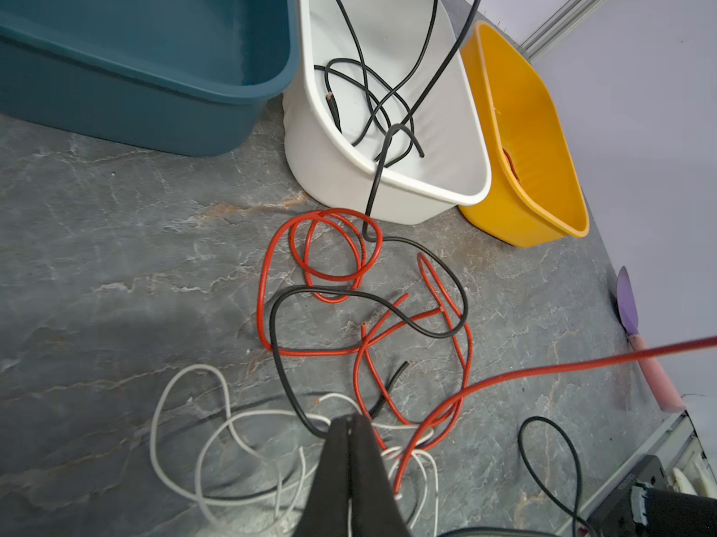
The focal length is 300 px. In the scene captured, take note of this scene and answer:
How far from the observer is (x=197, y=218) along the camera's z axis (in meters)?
0.170

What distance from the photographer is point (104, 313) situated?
0.133 m

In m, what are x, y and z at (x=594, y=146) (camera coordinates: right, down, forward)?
(0.476, -0.232, 0.634)

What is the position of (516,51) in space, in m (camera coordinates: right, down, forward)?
(0.200, -0.260, 0.394)

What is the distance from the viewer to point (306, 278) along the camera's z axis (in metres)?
0.196

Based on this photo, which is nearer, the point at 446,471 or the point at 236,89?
the point at 236,89

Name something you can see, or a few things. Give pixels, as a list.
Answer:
- white cable (231,420)

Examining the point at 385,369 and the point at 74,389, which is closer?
the point at 74,389

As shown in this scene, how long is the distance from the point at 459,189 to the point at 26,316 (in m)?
0.270

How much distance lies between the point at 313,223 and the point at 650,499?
16.91 inches

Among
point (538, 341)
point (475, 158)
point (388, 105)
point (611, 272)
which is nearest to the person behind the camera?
point (475, 158)

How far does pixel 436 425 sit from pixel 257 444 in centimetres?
13.1

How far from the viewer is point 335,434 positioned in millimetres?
83

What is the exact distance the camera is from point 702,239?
1.697 ft

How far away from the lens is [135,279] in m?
0.144

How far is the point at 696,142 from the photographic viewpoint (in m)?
0.529

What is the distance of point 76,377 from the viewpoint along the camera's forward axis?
122 mm

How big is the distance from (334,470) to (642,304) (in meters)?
0.706
